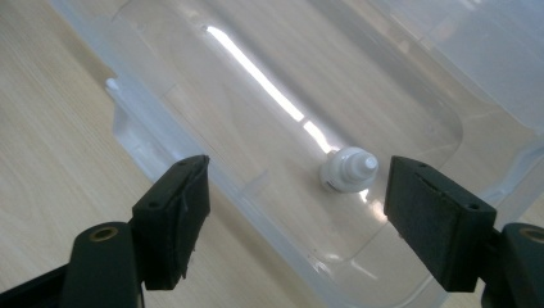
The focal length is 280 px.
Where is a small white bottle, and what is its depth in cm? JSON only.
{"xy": [348, 171], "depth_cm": 16.9}
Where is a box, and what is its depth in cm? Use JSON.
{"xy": [261, 84], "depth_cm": 24.8}
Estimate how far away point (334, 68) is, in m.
0.250
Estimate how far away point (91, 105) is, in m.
0.246
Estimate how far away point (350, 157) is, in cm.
16.9
